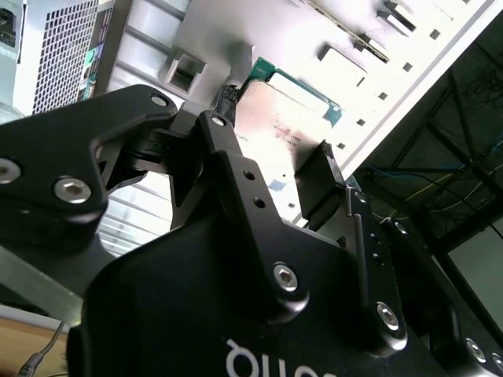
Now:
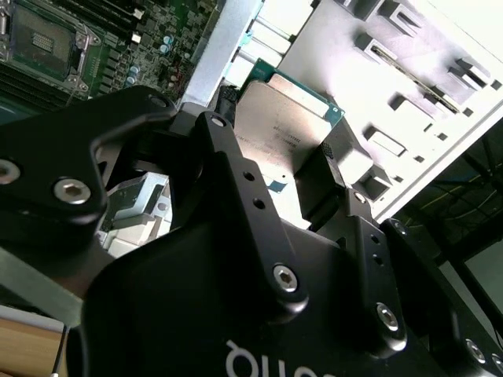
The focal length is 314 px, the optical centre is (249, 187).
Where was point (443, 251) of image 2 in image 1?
[429, 244]
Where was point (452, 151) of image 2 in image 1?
[395, 112]
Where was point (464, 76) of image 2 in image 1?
[392, 16]
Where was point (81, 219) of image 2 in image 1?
on the gripper
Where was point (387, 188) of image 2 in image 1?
hidden
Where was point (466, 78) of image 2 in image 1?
[394, 18]
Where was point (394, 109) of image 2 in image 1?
[322, 59]
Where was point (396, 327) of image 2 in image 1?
on the gripper
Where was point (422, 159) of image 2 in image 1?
[364, 122]
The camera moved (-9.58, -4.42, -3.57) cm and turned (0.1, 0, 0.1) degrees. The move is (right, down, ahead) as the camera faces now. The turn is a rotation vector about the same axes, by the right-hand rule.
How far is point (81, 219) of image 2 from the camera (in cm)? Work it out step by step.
Same point in image 1: it moves with the camera, so can't triangulate
Depth ~ 6.1 cm
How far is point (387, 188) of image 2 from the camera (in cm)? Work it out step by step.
Same point in image 1: hidden, so can't triangulate
Depth ~ 40.6 cm
